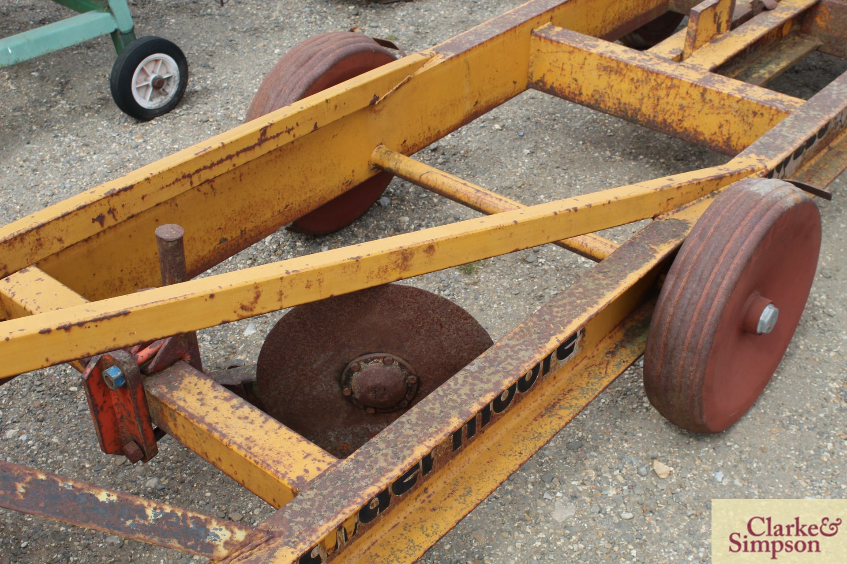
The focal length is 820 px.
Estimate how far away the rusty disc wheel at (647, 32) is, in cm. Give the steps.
Edges: (627, 46), (683, 15)
Real size ≈ 38.0 cm
Size in pixels = sqrt((683 - 627)^2 + (46 - 15)^2) = 64 px
Distance = focal length * real size / size in pixels = 820 * 38.0 / 64 = 486.9 cm
